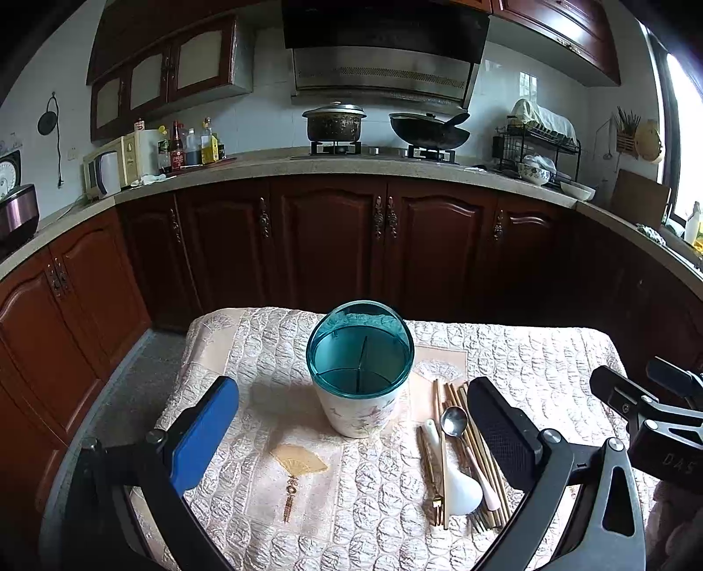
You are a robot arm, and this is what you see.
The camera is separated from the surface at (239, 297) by 1.08 m.
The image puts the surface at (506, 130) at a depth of 1.03 m.
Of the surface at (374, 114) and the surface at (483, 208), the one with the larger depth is the surface at (374, 114).
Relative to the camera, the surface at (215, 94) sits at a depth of 0.94 m.
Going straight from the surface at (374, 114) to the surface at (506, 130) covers 0.71 m.
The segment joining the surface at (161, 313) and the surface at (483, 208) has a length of 1.54 m.
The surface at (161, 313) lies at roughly 1.15 m from the camera.
